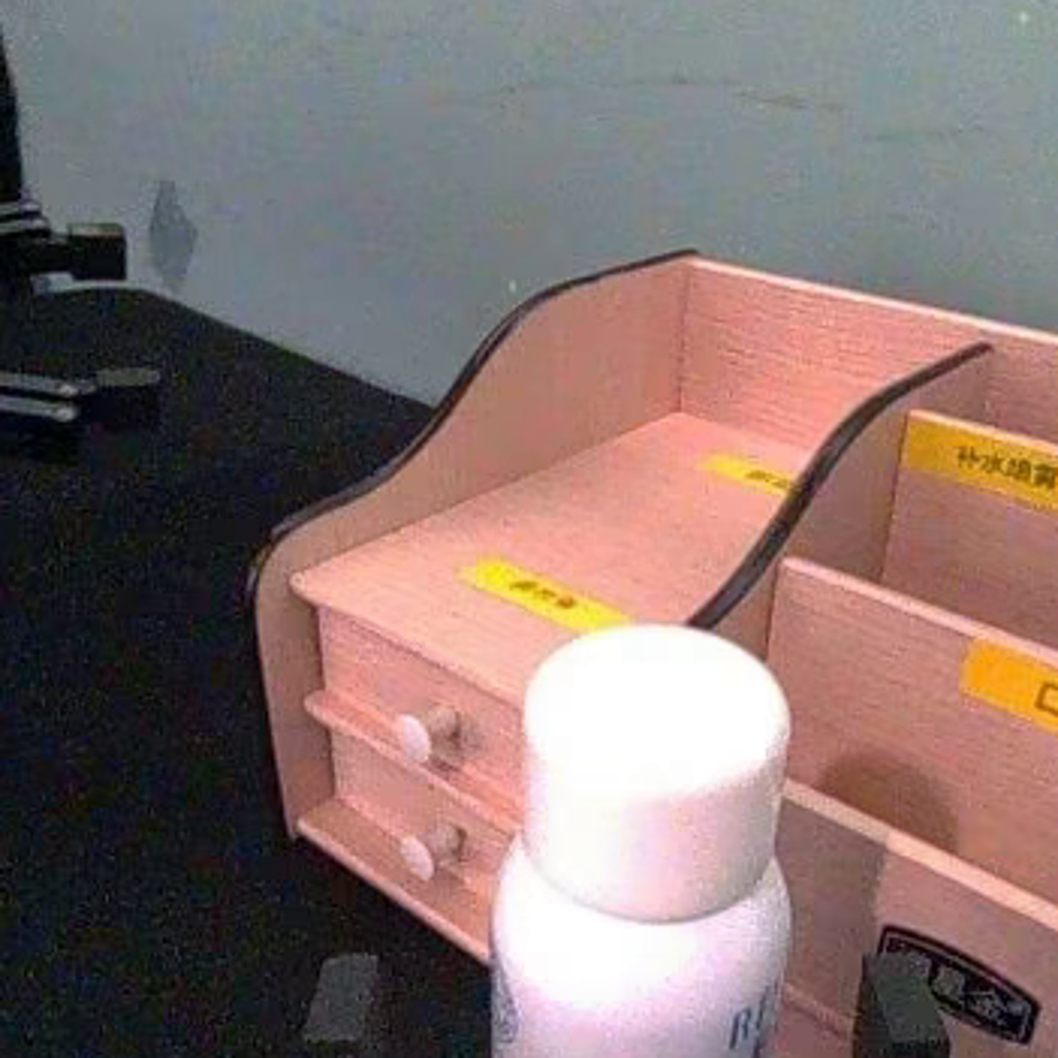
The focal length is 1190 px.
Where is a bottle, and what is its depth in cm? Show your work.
Location: (634, 947)
Edge pixels: (492, 935), (791, 935)
Size in the image = 791 - 492 = 299 px
Real size ≈ 4.2 cm
Distance from the camera = focal length × real size / size in the image = 1190 × 4.2 / 299 = 16.7 cm
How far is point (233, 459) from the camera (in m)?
0.590
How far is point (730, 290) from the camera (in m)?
0.389
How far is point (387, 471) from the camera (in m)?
0.327
